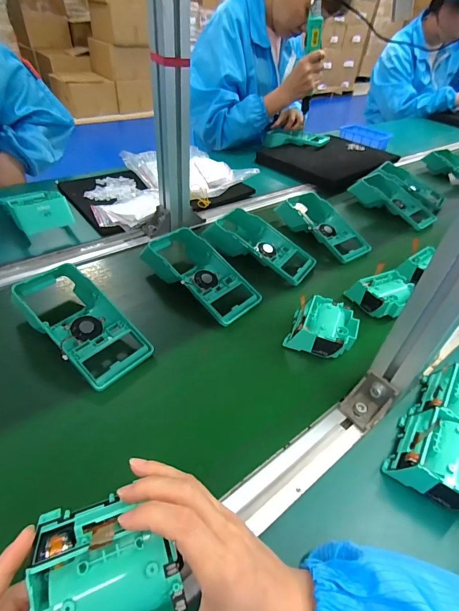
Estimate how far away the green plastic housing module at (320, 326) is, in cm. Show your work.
Endpoints: (293, 319), (356, 339)
Actual size ≈ 8.5 cm
Size in pixels = √((356 - 293)² + (339 - 319)²) = 66 px
Focal length ≈ 340 px
Depth = focal length · actual size / size in pixels = 340 · 8.5 / 66 = 43.8 cm
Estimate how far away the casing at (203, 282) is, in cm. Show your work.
Endpoints: (157, 237), (239, 318)
Actual size ≈ 16.9 cm
Size in pixels = √((239 - 157)² + (318 - 237)²) = 115 px
Depth = focal length · actual size / size in pixels = 340 · 16.9 / 115 = 50.0 cm
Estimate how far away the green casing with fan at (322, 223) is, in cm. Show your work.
Endpoints: (290, 197), (354, 260)
Actual size ≈ 17.0 cm
Size in pixels = √((354 - 290)² + (260 - 197)²) = 90 px
Depth = focal length · actual size / size in pixels = 340 · 17.0 / 90 = 64.2 cm
